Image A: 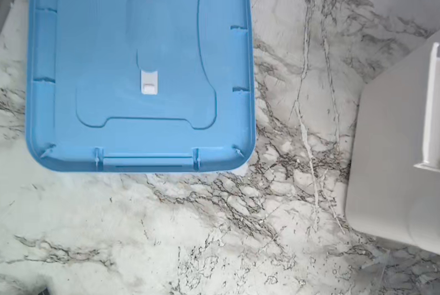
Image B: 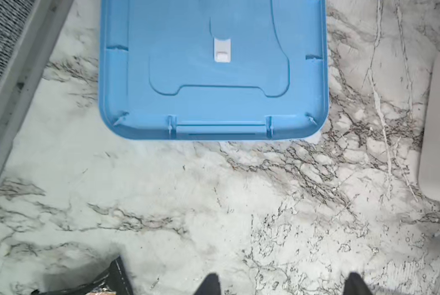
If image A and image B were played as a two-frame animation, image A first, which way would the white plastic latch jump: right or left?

Right.

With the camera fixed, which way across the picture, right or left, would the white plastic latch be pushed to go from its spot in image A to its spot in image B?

Right.

